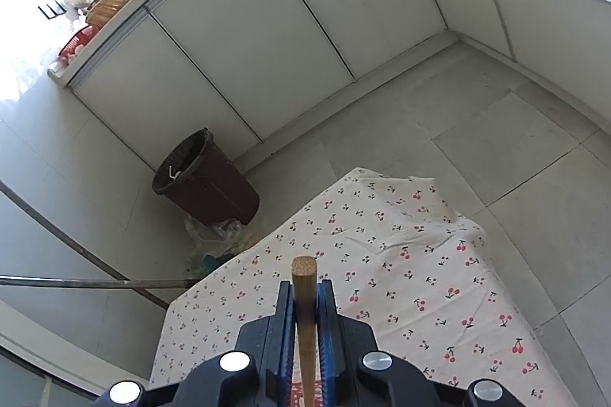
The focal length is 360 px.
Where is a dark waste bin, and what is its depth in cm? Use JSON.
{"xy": [195, 175], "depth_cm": 100.3}
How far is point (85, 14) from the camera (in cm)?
107.4
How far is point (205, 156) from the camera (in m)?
1.013
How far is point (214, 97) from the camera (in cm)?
114.8
